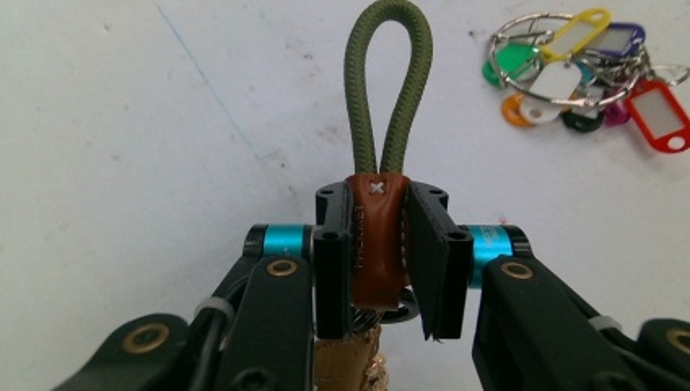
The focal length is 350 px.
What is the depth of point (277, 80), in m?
0.206
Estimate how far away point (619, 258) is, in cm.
18.8
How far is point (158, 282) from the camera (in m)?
0.157
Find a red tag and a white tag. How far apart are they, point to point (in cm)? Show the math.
Red tag: at (655, 109), depth ≈ 20.9 cm
White tag: at (557, 82), depth ≈ 21.0 cm
Offset across the image ≈ 6.0 cm
Depth offset = 21.0 − 20.9 = 0.1 cm
Total distance = √(offset across the image² + depth offset²) = √(6.0² + 0.1²) = 6.0 cm
